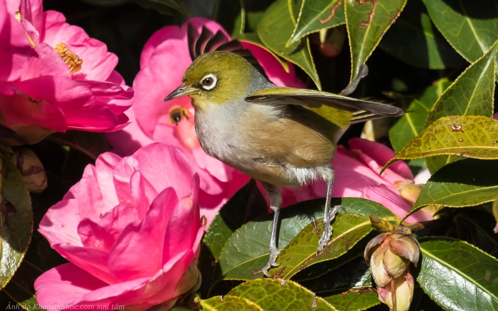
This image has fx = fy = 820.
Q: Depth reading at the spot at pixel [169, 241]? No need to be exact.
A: 0.20 m
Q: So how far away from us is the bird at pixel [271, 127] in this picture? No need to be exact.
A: 0.26 m
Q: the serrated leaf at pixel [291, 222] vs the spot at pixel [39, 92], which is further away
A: The serrated leaf at pixel [291, 222]
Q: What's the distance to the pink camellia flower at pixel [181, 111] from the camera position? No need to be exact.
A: 0.27 m
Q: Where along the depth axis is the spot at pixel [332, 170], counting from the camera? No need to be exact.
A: 0.26 m
